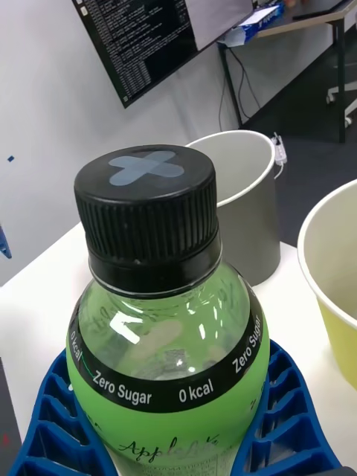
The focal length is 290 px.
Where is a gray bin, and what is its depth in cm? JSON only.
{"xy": [246, 193], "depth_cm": 38.5}
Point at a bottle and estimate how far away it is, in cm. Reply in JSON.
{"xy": [166, 327], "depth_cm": 8.6}
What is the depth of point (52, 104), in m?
1.551
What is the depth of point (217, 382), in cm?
8.6
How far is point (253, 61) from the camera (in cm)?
237.8
